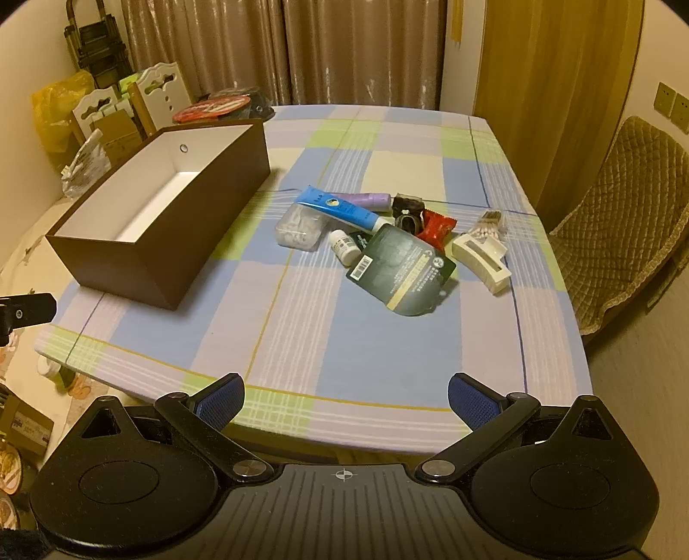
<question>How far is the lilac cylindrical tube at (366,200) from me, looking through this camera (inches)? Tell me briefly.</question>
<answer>The depth is 18.4in.</answer>
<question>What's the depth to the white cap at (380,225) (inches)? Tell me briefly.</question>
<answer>16.6in.</answer>
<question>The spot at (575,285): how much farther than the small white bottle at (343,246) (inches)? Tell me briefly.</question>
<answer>Close to 14.8in.</answer>
